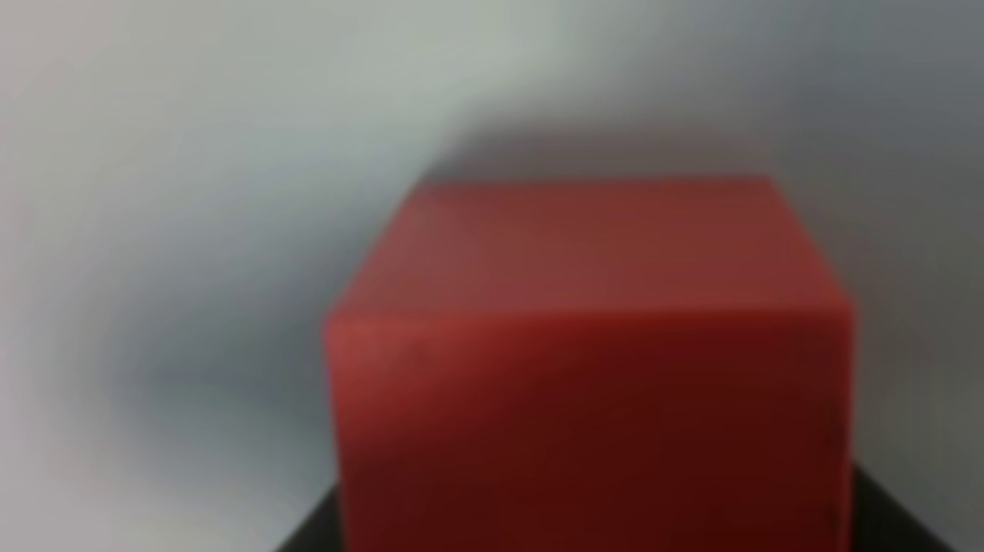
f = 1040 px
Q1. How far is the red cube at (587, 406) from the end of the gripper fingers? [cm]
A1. roughly 3.4 cm

